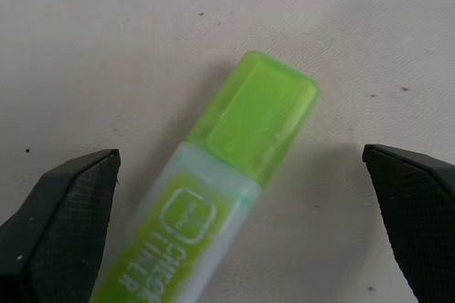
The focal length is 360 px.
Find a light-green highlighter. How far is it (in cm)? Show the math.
Location: (206, 199)
Edges: (152, 187), (234, 236)
Span in the image = sqrt((234 - 152)^2 + (236 - 187)^2) = 96 px
Real span ≈ 2.3 cm
Distance = focal length * real span / span in the image = 360 * 2.3 / 96 = 8.6 cm
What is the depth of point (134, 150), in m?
0.107
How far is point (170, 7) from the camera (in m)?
0.124
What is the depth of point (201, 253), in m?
0.082
